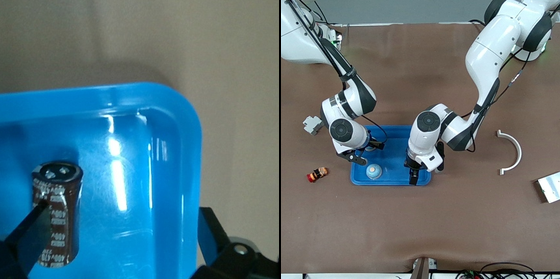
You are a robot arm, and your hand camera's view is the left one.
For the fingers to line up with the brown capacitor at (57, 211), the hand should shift 1.5 in to the left.
